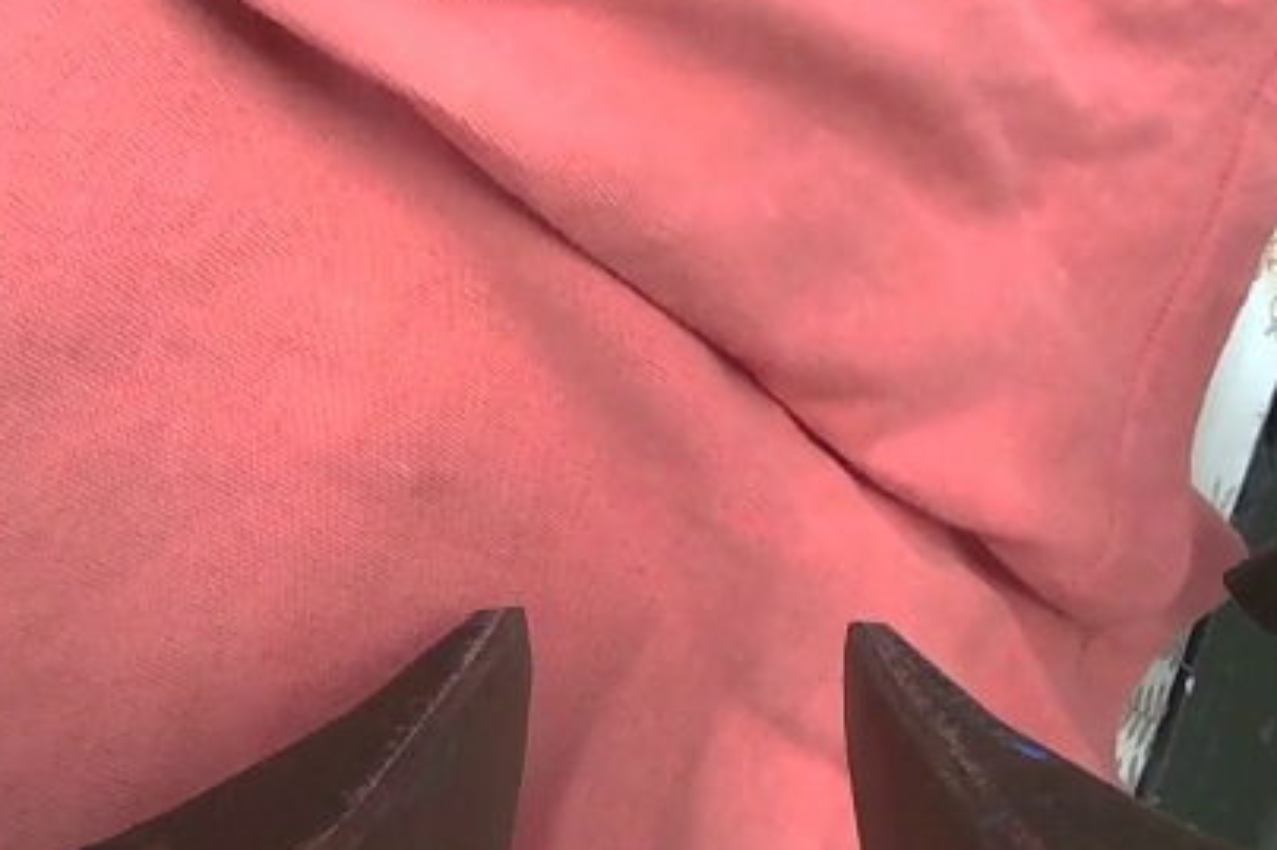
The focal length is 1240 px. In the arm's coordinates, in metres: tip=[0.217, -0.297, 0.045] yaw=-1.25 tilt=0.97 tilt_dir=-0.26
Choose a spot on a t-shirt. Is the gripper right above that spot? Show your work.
T-shirt: pixel (497, 200)
Going straight down, the gripper lands at: (596, 618)
Gap right in the picture ≈ -0.016 m
Gap up in the picture ≈ 0.053 m
Picture right, in the arm's axes = (cos(yaw), sin(yaw)) = (cos(-1.25), sin(-1.25)) = (0.315, -0.949)
Picture up, in the arm's axes = (-sin(yaw), cos(yaw)) = (0.949, 0.315)
Move = gap right · picture right + gap up · picture up = -0.016 · (0.315, -0.949) + 0.053 · (0.949, 0.315) = (0.045, 0.032) m
Target = tip + move = (0.217, -0.297) + (0.045, 0.032) = (0.262, -0.265) m
Length of the move = √(0.045² + 0.032²) = 0.055 m
Lined up (within 0.02 m)? 0.055 ≥ 0.02, so no
